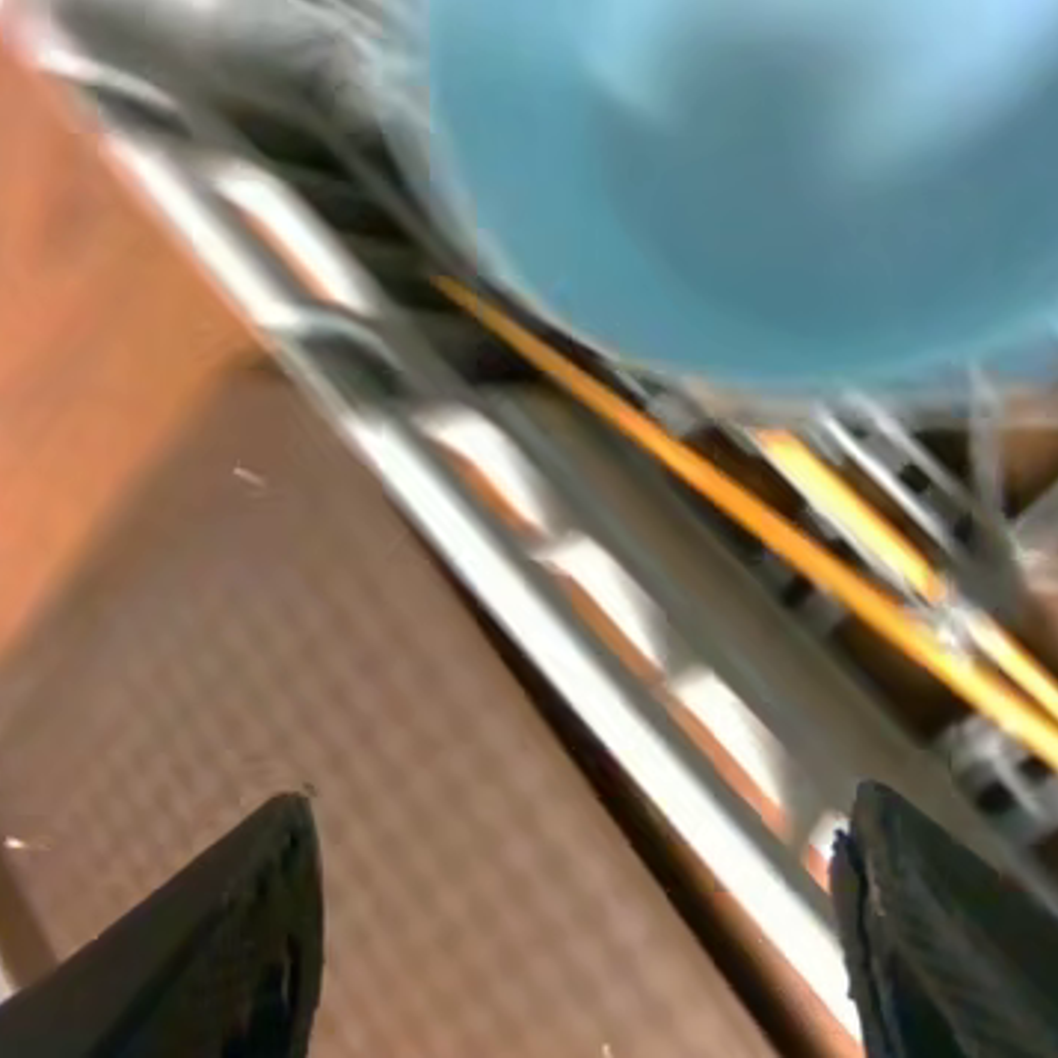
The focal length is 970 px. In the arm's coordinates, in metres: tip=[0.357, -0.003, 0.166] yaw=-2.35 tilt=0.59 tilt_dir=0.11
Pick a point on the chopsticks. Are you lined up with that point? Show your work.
Chopsticks: at (869, 526)
Where the gripper would land: (865, 625)
Gap right in the image ≈ 0.001 m
Gap up in the image ≈ 0.025 m
Image right, in the arm's axes = (cos(yaw), sin(yaw)) = (cos(-2.35), sin(-2.35)) = (-0.703, -0.711)
Image up, in the arm's axes = (-sin(yaw), cos(yaw)) = (0.711, -0.703)
Move = gap right · image right + gap up · image up = 0.001 · (-0.703, -0.711) + 0.025 · (0.711, -0.703) = (0.017, -0.018) m
Target = tip + move = (0.357, -0.003) + (0.017, -0.018) = (0.374, -0.021) m
Distance to move = √(0.017² + (-0.018)²) = 0.025 m
Lined up (within 0.02 m)? 0.025 ≥ 0.02, so no
